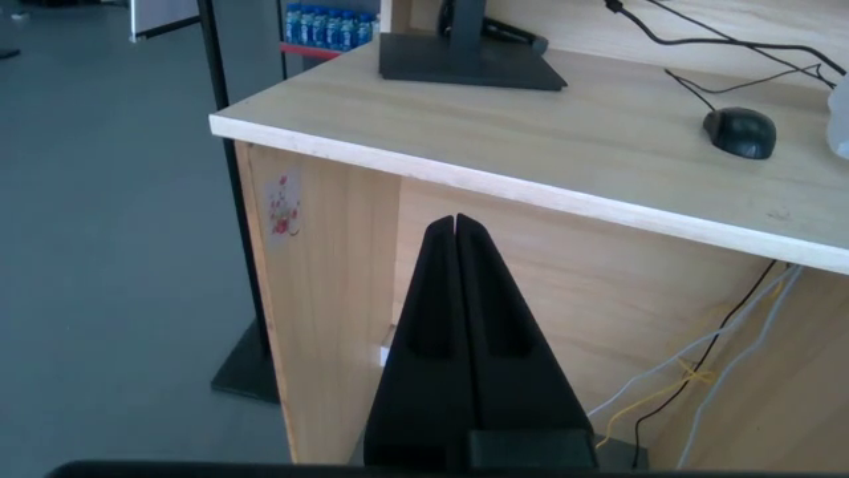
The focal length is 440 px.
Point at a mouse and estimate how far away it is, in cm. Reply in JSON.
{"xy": [738, 126], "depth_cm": 40.0}
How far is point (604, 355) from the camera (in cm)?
99.6
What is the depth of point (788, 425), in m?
0.683
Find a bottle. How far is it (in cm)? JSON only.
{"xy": [293, 32], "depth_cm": 138.4}
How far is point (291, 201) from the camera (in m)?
0.490
